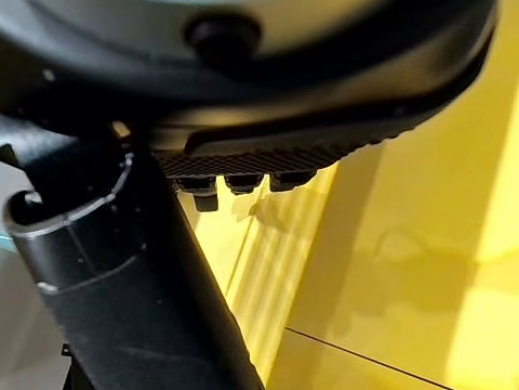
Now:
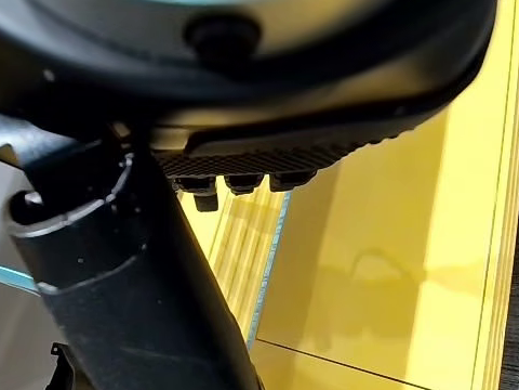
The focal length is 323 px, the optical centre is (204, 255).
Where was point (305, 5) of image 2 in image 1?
on the gripper
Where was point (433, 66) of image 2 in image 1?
on the gripper
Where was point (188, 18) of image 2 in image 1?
on the gripper
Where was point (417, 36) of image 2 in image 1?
on the gripper
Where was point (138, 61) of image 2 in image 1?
on the gripper
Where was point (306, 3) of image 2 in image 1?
on the gripper
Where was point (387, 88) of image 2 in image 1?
on the gripper
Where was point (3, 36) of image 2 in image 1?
on the gripper
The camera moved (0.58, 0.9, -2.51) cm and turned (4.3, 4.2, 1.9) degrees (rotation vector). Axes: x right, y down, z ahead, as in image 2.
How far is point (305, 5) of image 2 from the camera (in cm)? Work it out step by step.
Same point in image 1: it moves with the camera, so can't triangulate
Depth: about 4.3 cm
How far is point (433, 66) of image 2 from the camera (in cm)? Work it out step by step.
Same point in image 1: it moves with the camera, so can't triangulate
Depth: about 5.0 cm
